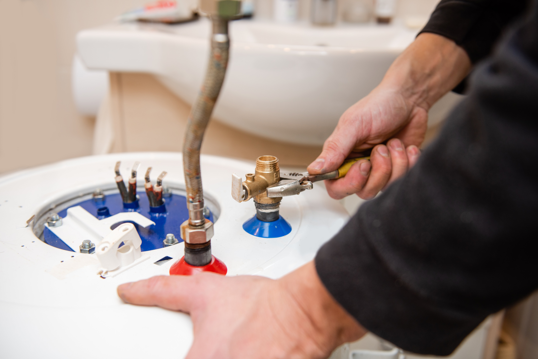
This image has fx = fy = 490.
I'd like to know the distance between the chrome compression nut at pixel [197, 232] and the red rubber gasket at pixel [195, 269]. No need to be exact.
36 millimeters.

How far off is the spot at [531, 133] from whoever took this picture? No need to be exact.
252 millimeters.

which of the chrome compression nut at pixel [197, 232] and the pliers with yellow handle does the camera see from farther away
The pliers with yellow handle.

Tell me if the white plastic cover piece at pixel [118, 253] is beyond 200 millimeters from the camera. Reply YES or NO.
YES.

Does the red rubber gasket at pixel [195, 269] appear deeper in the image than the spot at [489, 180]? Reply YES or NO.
YES.

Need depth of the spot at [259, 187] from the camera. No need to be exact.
455 millimeters.

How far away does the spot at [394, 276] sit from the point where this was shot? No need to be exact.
294 millimeters.

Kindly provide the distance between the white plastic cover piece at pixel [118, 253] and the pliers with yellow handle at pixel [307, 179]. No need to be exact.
205 millimeters.

